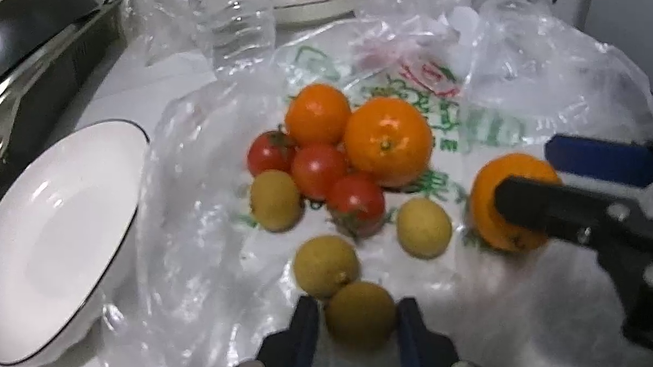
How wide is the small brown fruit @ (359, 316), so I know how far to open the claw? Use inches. about 1.0 inches
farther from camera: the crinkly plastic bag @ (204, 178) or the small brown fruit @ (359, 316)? the crinkly plastic bag
